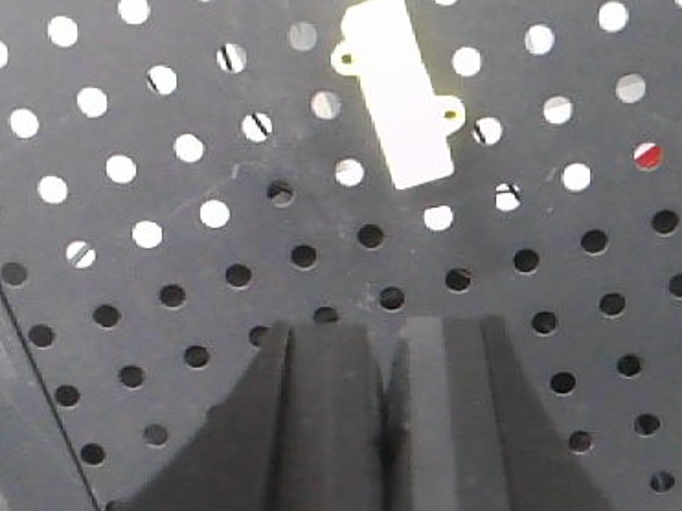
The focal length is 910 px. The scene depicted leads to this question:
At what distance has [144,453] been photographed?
0.728ft

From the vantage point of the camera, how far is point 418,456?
8.8 cm

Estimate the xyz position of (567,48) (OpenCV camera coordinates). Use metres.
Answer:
(0.047, -0.043, 0.182)

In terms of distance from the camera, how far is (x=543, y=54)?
0.600ft

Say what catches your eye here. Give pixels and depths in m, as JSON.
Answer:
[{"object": "small white rectangular plastic tag", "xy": [401, 96], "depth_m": 0.175}]

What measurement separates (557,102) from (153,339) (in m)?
0.10

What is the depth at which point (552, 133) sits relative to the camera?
0.19 meters

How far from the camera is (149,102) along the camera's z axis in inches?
7.52

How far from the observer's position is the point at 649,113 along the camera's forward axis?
0.19m

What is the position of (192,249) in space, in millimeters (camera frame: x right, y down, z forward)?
(-33, -2, 203)

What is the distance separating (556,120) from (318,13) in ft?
0.18

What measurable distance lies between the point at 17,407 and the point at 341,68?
0.11 m

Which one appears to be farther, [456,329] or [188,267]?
[188,267]

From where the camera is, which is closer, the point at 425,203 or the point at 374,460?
the point at 374,460

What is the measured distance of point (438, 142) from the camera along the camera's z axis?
17.6 cm

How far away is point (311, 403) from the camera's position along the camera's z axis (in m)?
0.10

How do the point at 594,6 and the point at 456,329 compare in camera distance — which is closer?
the point at 456,329

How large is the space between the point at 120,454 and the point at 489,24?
13.1 centimetres
